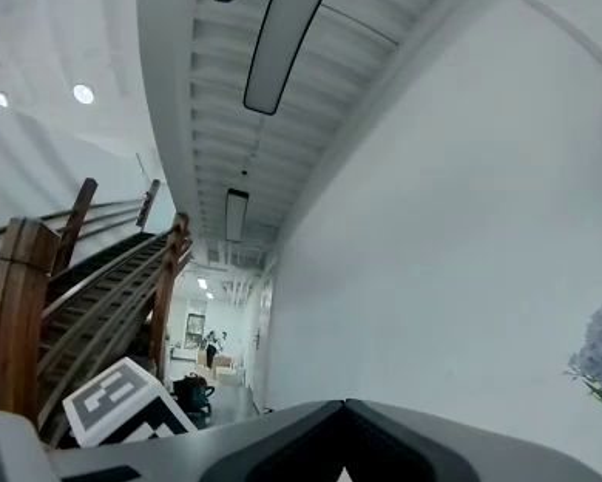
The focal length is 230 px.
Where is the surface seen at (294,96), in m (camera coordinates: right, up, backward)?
(-0.073, 0.994, -1.542)

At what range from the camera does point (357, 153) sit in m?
1.243

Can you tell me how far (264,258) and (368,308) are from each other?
3574 millimetres

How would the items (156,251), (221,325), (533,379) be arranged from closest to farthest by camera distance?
(533,379) → (156,251) → (221,325)

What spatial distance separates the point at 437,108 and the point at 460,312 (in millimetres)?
660

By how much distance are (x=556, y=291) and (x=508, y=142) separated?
0.346 m

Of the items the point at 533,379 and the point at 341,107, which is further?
the point at 341,107

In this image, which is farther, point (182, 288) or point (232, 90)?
point (182, 288)

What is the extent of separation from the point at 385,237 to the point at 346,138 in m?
0.950

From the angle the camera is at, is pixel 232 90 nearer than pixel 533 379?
No

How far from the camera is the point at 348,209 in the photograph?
1.199 metres

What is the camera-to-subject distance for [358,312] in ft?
2.809

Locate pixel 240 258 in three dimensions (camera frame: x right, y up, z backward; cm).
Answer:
(-112.5, -30.7, -431.0)

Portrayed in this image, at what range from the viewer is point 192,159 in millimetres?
2194

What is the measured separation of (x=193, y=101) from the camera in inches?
64.62

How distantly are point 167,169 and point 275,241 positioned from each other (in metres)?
1.789

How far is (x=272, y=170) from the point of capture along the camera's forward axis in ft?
7.567

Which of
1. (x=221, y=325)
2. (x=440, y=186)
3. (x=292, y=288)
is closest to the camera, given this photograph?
(x=440, y=186)

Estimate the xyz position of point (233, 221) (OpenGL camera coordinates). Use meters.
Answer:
(-0.757, 0.226, -2.672)

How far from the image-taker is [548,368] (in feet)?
0.673

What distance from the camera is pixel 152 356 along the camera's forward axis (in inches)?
85.56

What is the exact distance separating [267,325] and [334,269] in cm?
194.0

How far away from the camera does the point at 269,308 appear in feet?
9.456
